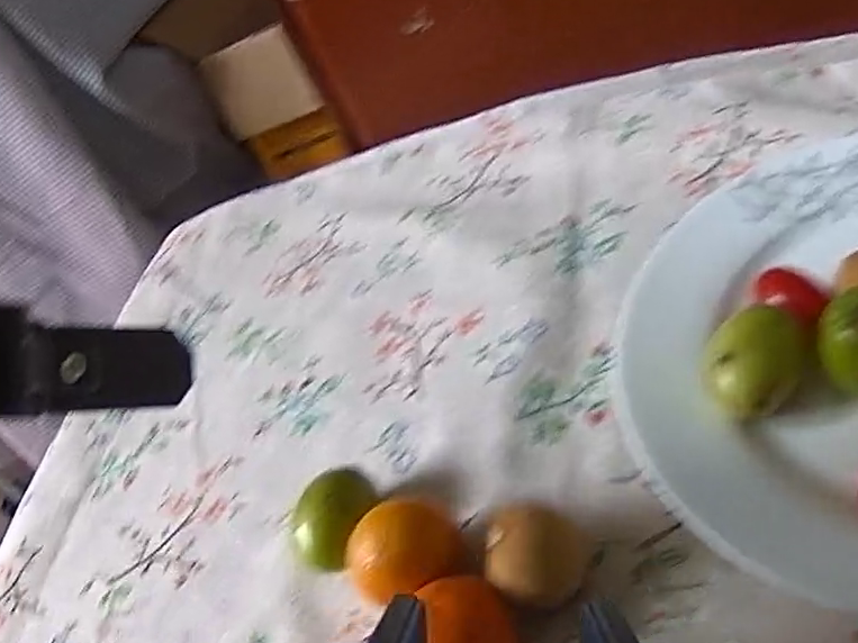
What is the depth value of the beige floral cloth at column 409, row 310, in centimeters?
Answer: 34.0 cm
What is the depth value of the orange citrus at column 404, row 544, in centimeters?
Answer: 22.1 cm
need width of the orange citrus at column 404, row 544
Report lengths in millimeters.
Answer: 33 mm
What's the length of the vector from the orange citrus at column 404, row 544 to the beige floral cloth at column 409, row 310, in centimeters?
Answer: 14.3 cm
